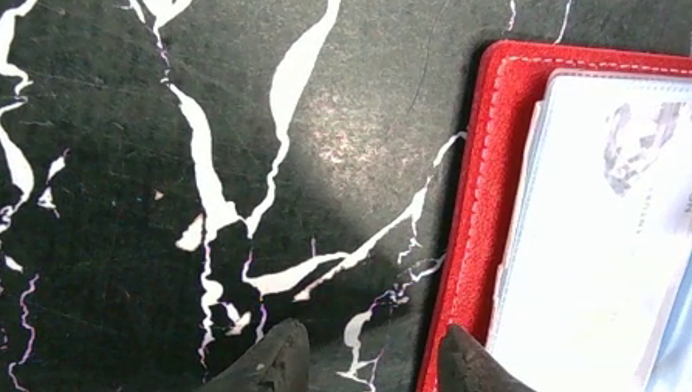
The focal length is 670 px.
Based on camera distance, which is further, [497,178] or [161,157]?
[497,178]

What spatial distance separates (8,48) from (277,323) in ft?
0.240

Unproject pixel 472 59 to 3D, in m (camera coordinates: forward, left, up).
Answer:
(0.138, -0.026, 0.028)

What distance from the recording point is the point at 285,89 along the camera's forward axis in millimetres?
128

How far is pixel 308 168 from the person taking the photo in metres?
0.135

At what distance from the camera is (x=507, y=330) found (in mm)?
155

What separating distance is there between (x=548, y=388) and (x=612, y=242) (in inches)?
1.65

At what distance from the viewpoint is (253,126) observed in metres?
0.128

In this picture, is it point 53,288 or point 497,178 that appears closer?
point 53,288

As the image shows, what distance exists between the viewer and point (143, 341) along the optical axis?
0.137 m

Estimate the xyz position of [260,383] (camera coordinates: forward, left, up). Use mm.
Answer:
(101, 13, -29)

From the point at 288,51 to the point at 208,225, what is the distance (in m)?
0.037

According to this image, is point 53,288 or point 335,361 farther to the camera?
point 335,361

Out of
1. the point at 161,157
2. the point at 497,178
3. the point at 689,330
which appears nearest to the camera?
the point at 161,157

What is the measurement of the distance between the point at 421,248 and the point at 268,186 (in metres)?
0.039

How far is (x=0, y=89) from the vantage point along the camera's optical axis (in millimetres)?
112

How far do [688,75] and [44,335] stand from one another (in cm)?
15.1

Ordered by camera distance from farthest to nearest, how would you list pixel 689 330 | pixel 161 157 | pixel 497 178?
1. pixel 689 330
2. pixel 497 178
3. pixel 161 157

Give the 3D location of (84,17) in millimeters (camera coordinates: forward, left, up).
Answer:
(113, 42, 29)

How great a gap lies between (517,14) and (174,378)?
10.5cm

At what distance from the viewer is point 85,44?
114 mm

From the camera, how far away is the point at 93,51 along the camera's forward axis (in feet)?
0.378

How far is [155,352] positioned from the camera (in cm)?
13.9
